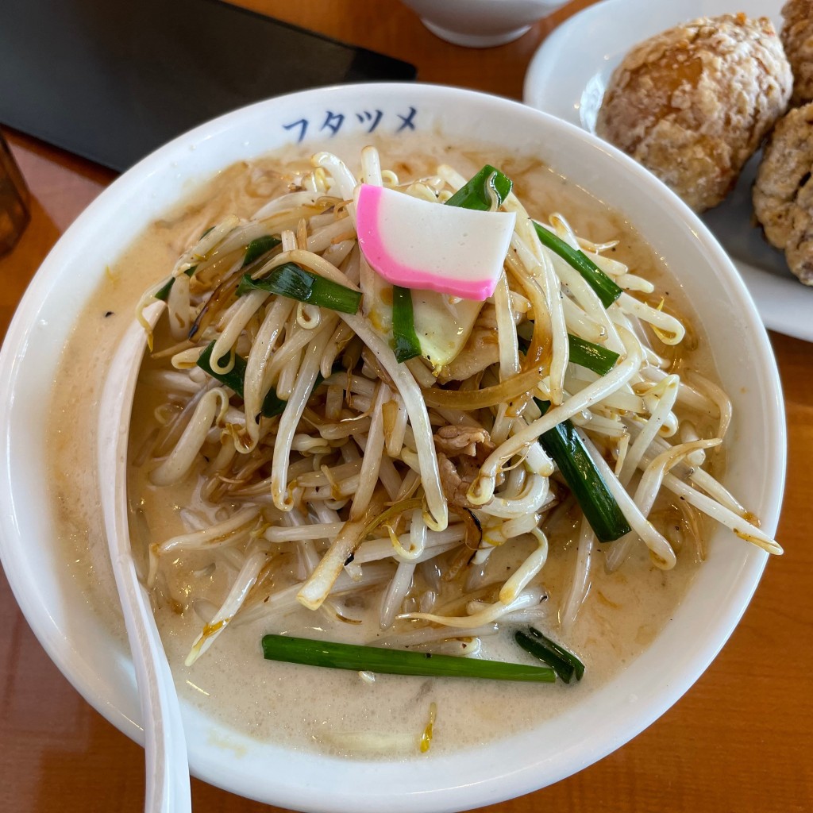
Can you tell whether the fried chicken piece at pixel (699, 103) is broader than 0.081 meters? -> Nope
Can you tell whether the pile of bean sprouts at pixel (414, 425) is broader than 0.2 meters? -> Nope
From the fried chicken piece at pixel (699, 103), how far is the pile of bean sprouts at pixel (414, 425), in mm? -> That's roughly 154 millimeters.
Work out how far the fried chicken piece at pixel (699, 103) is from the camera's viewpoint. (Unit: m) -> Roughly 0.28 meters from the viewpoint.
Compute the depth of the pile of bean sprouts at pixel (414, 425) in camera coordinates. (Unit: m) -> Roughly 0.21 meters from the viewpoint.
